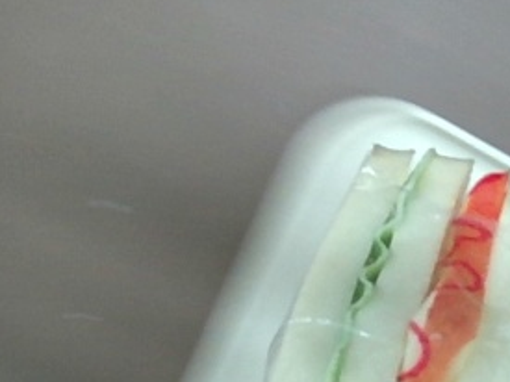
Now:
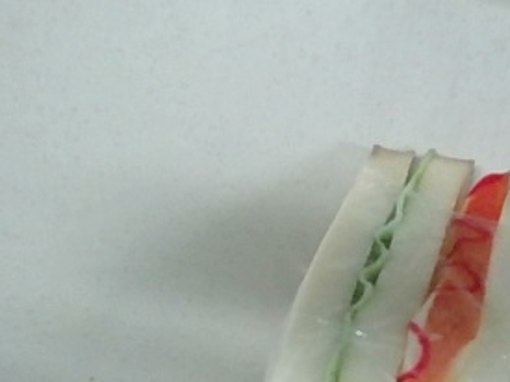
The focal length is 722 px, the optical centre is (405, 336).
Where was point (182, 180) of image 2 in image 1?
out of view
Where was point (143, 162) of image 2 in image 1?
out of view
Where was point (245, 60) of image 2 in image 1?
out of view
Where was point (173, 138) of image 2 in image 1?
out of view
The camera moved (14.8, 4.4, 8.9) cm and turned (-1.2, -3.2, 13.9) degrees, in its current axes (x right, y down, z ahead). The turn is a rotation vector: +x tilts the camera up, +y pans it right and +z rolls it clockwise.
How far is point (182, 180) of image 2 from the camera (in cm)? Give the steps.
Match in image 1: out of view, so can't triangulate
Estimated depth ~ 19.7 cm
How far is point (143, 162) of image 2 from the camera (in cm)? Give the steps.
Match in image 1: out of view, so can't triangulate
Estimated depth ~ 19.6 cm
